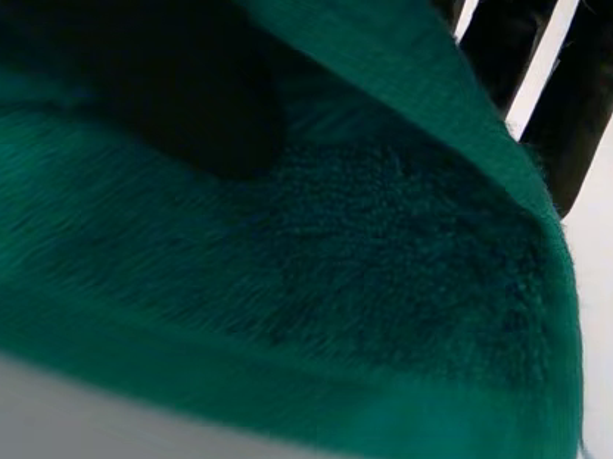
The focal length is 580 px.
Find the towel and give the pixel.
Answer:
[379,259]

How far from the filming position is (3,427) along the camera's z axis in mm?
106

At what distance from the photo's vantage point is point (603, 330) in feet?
0.63

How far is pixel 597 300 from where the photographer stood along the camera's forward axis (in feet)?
0.66

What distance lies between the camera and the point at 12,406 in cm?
10.8
